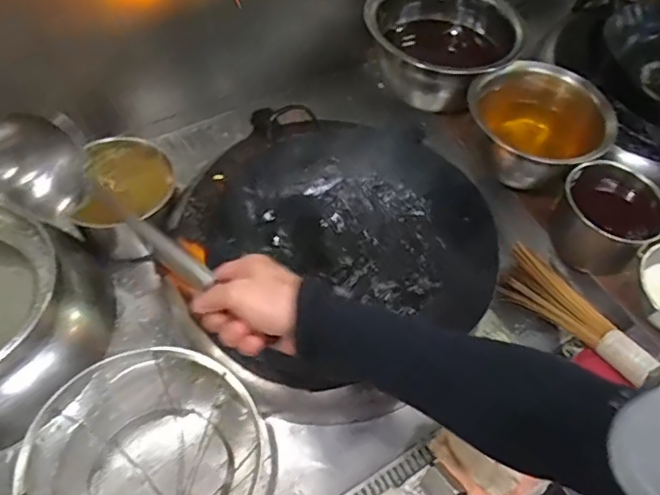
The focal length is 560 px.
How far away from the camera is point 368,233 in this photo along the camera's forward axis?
3.061 feet

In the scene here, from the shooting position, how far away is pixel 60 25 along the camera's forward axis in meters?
1.118

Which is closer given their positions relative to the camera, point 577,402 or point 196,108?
point 577,402

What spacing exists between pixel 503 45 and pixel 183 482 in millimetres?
990

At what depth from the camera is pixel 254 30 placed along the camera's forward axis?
1250mm

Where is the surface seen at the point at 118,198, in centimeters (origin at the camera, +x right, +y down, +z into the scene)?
(-34.4, -8.1, 95.0)

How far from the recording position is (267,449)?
0.828m

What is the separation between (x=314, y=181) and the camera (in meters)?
0.952

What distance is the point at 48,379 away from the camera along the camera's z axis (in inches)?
34.51

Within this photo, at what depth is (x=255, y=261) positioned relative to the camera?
52.9cm

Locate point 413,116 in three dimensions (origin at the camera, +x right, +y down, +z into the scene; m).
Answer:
(0.172, -0.270, 1.133)

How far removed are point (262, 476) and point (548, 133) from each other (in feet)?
2.600

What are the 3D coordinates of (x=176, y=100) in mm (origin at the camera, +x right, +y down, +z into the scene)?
(-317, -306, 1193)

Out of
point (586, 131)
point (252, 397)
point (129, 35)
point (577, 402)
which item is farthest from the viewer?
point (129, 35)

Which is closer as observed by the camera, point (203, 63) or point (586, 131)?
point (586, 131)

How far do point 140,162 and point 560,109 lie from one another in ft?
2.513

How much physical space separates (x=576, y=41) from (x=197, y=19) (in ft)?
2.675

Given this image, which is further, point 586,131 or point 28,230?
point 586,131

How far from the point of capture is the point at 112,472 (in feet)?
2.596

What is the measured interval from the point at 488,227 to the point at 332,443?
1.333 ft

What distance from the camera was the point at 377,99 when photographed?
1218 mm

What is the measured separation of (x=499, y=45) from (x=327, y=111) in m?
0.396

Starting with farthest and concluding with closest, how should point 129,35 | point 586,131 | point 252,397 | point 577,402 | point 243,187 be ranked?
1. point 129,35
2. point 586,131
3. point 243,187
4. point 252,397
5. point 577,402
